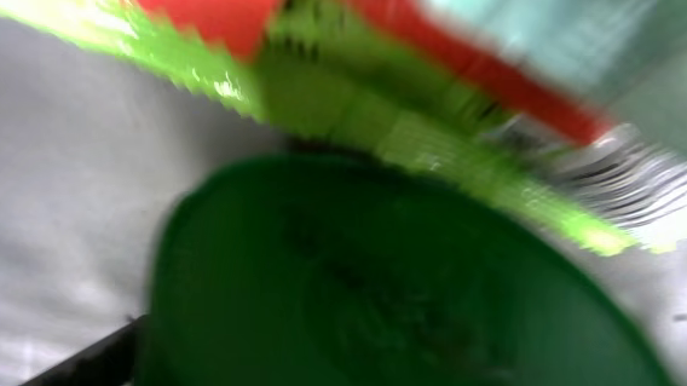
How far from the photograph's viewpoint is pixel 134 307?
0.331 feet

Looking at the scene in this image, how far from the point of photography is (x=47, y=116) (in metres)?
0.076

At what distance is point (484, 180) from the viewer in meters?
0.073

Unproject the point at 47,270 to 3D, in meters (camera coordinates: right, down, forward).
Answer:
(-0.071, 0.019, 0.094)

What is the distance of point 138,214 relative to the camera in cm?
8.7

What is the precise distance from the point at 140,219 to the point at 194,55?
4.6 centimetres

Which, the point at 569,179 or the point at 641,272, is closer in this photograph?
the point at 569,179

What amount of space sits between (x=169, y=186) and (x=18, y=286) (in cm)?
5.1

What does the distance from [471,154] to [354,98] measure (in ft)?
0.073

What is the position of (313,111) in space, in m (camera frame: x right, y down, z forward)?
(-0.005, -0.013, 0.064)

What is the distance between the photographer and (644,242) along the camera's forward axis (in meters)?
0.075

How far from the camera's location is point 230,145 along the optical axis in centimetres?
8.0

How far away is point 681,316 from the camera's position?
0.103m

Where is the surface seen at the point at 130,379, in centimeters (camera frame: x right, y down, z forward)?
(-4.3, 3.7, 7.8)

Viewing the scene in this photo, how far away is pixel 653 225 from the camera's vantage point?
6.9cm

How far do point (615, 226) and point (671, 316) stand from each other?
5.7cm

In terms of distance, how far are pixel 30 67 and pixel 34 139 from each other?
0.048 feet

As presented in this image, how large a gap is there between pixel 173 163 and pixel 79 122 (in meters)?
0.019

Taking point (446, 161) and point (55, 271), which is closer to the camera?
point (446, 161)

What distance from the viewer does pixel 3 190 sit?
3.28 inches

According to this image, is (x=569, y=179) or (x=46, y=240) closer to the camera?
(x=569, y=179)
